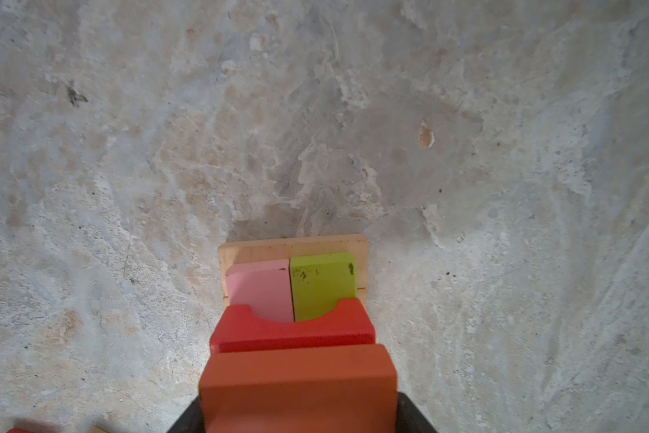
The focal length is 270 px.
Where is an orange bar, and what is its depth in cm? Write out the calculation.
Pixel: (308, 401)
Edges: (201, 408), (397, 396)
Apparent size = √((397 − 201)² + (408 − 396)²) = 196 px
True size ≈ 5.9 cm
Distance from the camera = focal length × true size / apparent size = 270 × 5.9 / 196 = 8.1 cm
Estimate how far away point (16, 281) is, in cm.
15.5
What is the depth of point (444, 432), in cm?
17.8
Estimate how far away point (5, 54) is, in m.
0.13
